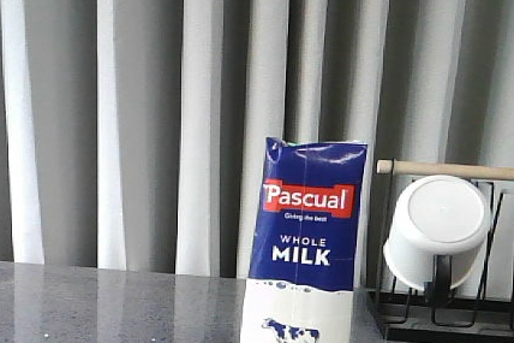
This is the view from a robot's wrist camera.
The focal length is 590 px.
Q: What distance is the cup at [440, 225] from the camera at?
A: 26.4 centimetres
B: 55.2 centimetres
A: B
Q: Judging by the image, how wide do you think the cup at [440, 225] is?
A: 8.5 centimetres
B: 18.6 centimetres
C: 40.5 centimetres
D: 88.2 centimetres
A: A
